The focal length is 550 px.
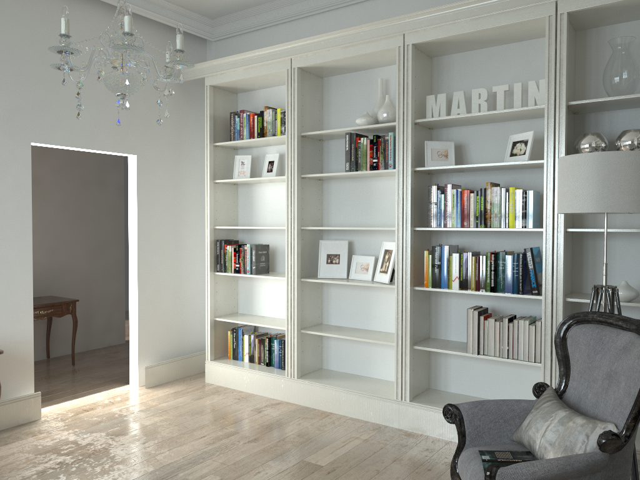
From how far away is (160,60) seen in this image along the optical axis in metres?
4.94

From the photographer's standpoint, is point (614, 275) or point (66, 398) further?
point (66, 398)

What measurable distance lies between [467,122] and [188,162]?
2.66 m

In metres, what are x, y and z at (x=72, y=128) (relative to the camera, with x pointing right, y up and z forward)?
(-1.91, 0.86, 4.27)

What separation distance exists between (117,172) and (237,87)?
2.30m

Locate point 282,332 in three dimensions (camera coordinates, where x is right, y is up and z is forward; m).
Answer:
(-0.34, -0.82, 4.92)

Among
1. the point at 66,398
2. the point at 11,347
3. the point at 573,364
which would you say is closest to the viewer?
the point at 573,364

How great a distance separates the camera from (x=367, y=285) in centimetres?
402

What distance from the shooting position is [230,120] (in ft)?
16.2

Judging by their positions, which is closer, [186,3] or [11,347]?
[11,347]

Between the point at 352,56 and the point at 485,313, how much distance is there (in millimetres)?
2033

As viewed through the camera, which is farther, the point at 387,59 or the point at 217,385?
the point at 217,385

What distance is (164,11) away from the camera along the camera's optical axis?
15.8 feet

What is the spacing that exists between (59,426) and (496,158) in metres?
3.55

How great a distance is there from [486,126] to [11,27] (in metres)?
3.39

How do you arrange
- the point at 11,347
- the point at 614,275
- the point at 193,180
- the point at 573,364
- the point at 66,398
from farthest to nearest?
the point at 193,180
the point at 66,398
the point at 11,347
the point at 614,275
the point at 573,364

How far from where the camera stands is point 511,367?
12.4ft

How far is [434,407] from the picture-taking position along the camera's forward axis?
3.69 m

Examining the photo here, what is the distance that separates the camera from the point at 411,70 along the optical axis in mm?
3730

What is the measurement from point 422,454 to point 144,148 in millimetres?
3329

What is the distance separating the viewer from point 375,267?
14.3ft

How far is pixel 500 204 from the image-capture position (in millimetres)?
3493

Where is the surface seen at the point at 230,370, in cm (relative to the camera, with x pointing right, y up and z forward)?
(-76, -112, 476)
